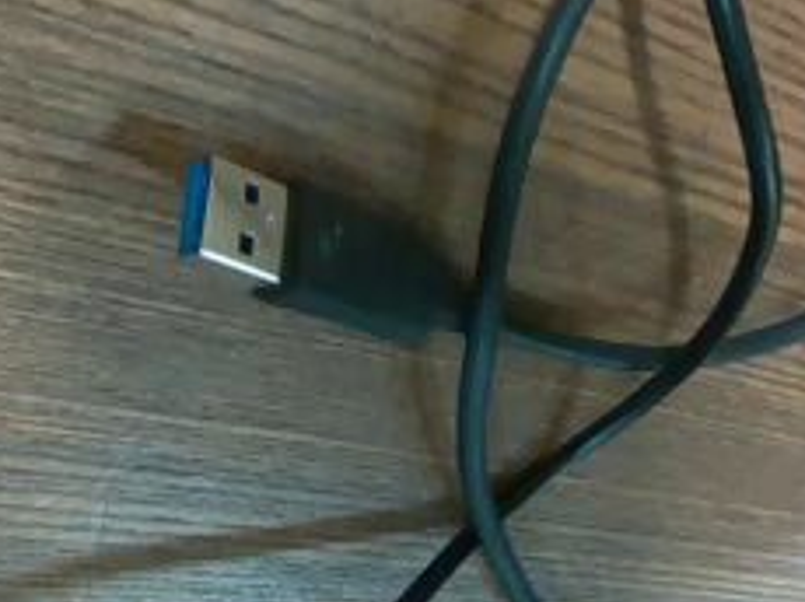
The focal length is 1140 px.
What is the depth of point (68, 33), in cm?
12.3
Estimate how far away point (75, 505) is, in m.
0.145
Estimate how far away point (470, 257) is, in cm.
15.7
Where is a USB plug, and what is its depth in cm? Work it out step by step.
Position in the image: (348, 267)
Edges: (303, 309), (340, 196)
Apparent size = √((340 − 303)² + (309 − 196)²) = 119 px
Physical size ≈ 1.5 cm
Distance from the camera = focal length × physical size ÷ apparent size = 1140 × 1.5 ÷ 119 = 14.4 cm
